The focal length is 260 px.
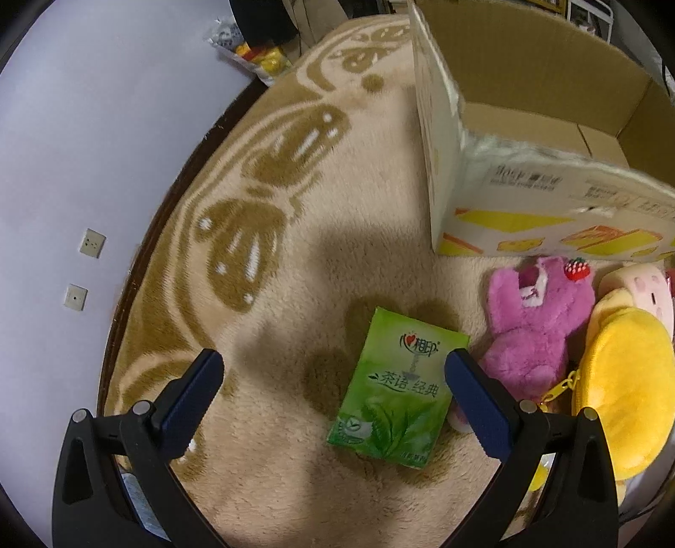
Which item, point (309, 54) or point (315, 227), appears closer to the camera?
point (315, 227)

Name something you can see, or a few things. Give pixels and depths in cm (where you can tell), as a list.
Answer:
- green tissue pack (395, 388): 11.3 cm
- open cardboard box (528, 202): 7.3 cm
- yellow plush pouch (631, 393)
- wall (84, 147)
- pink plush bear (538, 325): 10.2 cm

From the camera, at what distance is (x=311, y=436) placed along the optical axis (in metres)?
0.142

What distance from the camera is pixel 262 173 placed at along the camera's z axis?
221 mm

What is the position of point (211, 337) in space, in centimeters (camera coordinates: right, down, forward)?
(-10.7, 5.3, 19.9)

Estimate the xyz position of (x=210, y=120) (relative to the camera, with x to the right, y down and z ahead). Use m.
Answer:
(-0.531, -0.648, 0.869)

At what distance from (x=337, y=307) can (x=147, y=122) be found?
38.84 inches

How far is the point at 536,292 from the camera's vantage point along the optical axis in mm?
110

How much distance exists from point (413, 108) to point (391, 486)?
0.290 meters

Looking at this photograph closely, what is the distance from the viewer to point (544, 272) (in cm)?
11.0

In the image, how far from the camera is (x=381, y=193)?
181 millimetres

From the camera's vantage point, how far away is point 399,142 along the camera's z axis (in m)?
0.187

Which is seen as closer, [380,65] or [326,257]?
[326,257]

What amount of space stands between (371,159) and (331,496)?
0.248 meters

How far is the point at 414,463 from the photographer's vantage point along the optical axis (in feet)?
0.327

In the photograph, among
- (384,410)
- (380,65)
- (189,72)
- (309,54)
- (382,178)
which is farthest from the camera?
(189,72)

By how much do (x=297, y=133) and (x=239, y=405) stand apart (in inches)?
9.37

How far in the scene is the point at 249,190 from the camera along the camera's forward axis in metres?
0.218
